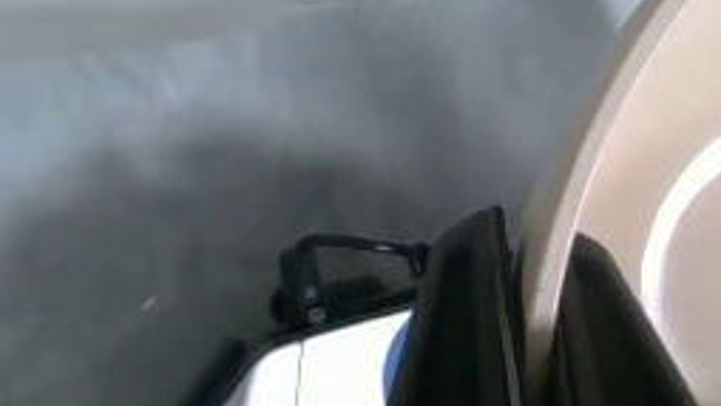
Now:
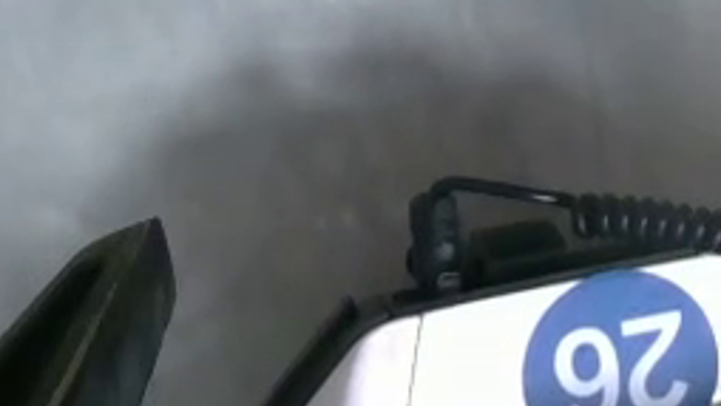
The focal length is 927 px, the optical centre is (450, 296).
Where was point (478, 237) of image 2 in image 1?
[326, 286]
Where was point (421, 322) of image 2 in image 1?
[302, 346]
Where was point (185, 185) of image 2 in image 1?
[39, 263]
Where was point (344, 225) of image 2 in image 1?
[188, 292]
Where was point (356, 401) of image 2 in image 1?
out of view
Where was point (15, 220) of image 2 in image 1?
out of view
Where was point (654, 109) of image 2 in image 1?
[441, 186]
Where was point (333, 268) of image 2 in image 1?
[179, 331]
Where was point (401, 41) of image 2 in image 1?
[232, 132]
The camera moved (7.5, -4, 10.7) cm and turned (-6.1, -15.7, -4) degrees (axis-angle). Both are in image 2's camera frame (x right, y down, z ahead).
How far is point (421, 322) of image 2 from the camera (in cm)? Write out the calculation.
In image 1: (302, 346)
Lens distortion: small
With the camera's turn undone = (302, 346) rotated by (6.1, 15.7, 4) degrees = (558, 245)
Disparity in x = 558 - 421 = 137 px
Pixels from centre = 558 - 450 = 108 px
Depth = (focal length * move right - pixels from centre * move ahead) / disparity = (927 * 7.5 - 108 * 10.7) / 137 = (6952.5 - 1155.6) / 137 = 5796.9 / 137 = 42.3 cm
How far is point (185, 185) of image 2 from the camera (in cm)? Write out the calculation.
In image 1: (39, 263)
Lens distortion: small
With the camera's turn undone = (39, 263) rotated by (6.1, 15.7, 4) degrees = (320, 151)
Disparity in x = 320 - 185 = 135 px
Pixels from centre = 320 - 450 = -130 px
Depth = (focal length * move right - pixels from centre * move ahead) / disparity = (927 * 7.5 - (-130) * 10.7) / 135 = (6952.5 - (-1391)) / 135 = 8343.5 / 135 = 61.8 cm
